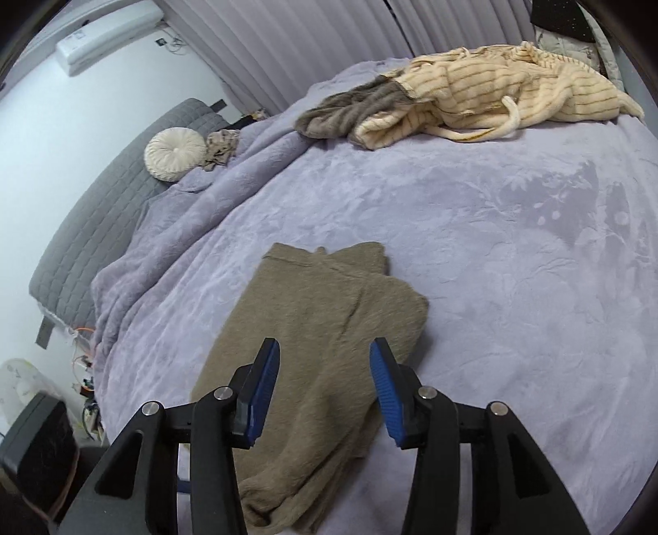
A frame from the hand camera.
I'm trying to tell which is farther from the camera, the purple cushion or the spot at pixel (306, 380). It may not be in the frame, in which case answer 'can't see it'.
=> can't see it
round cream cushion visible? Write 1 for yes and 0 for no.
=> 1
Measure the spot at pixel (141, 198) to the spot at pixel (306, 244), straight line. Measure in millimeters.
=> roughly 1237mm
